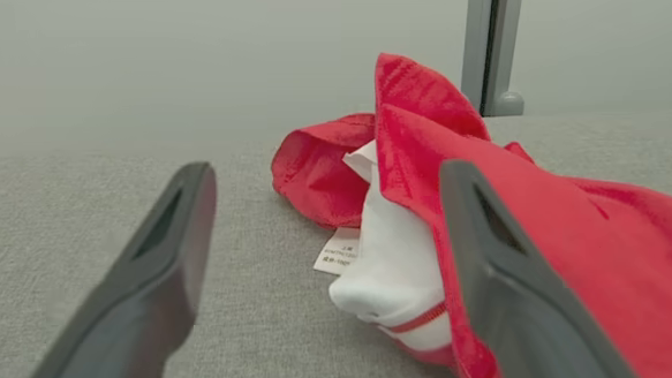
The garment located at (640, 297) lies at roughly 18 cm from the camera.
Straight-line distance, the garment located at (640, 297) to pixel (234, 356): 16 cm.
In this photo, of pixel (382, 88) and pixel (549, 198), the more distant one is pixel (382, 88).
